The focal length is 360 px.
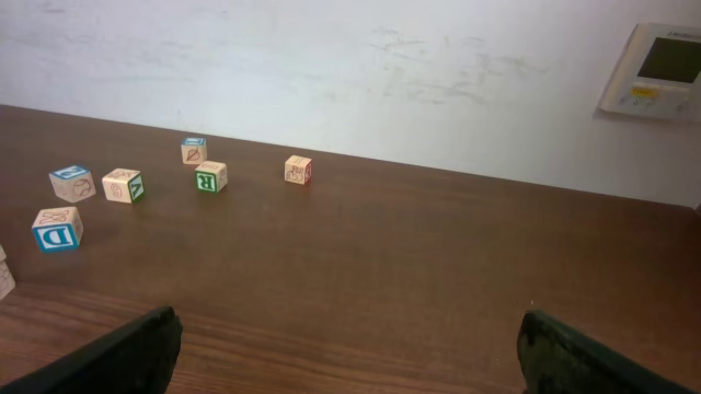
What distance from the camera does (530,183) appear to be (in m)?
0.628

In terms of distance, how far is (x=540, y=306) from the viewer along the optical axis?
1.168 ft

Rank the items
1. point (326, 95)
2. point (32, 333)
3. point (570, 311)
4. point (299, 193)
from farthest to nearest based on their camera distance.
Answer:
1. point (326, 95)
2. point (299, 193)
3. point (570, 311)
4. point (32, 333)

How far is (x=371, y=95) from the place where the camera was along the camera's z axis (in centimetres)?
57.8

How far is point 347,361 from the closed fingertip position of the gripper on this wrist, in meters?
0.206

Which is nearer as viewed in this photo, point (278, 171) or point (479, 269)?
point (479, 269)

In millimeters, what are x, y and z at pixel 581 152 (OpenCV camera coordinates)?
(393, -73, 592)

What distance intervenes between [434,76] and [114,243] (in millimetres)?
482

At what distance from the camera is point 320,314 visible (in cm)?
31.4

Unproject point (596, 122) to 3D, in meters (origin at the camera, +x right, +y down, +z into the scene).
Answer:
(0.400, -0.119, 0.565)

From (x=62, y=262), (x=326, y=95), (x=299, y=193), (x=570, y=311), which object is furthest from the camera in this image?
(x=326, y=95)

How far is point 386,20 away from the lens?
52.1 centimetres

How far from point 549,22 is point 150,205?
59.1 centimetres

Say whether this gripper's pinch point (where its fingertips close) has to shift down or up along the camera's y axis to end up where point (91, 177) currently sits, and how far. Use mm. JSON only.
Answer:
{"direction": "up", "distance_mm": 57}

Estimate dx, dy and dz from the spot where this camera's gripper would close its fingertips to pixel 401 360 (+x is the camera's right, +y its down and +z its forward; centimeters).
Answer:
(4.3, 9.7, 18.8)

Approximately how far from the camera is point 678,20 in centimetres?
48.7

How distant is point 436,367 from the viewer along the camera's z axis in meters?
0.282

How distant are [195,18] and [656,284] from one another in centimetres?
72.0

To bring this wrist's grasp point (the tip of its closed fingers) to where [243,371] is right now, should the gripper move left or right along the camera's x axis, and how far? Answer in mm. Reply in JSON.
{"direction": "left", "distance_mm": 76}

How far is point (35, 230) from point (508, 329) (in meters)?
0.446

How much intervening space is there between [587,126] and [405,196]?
32.6 centimetres

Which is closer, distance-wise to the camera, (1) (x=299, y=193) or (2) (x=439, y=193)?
(1) (x=299, y=193)

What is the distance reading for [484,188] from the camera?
0.582 metres

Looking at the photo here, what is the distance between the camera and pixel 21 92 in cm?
63.3

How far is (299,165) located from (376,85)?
7.39 inches

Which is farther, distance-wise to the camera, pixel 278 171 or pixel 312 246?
pixel 278 171

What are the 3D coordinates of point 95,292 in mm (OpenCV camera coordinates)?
(-218, 84, 305)
